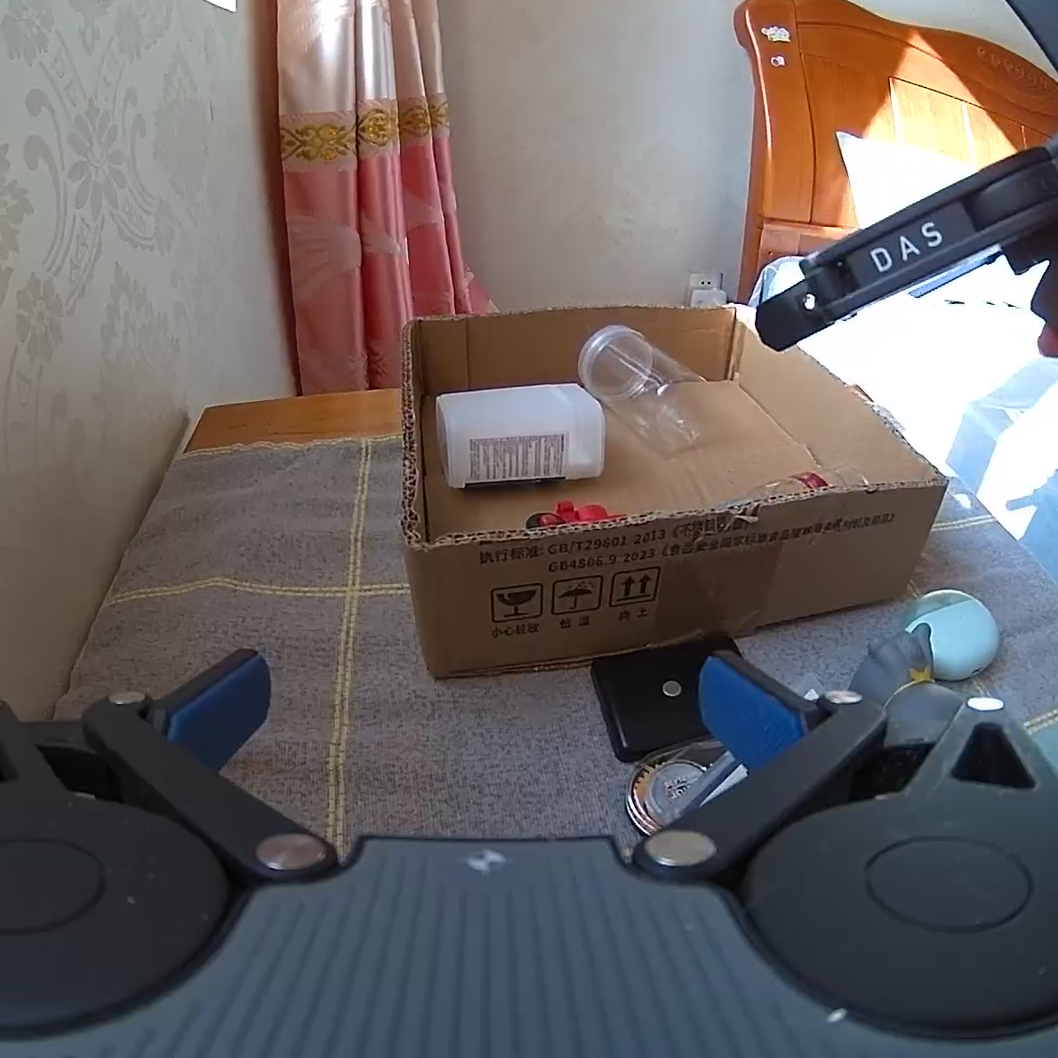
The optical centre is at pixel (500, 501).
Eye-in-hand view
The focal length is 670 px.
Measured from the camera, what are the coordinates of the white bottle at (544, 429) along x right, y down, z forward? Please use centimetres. 3.1, -3.6, 33.9
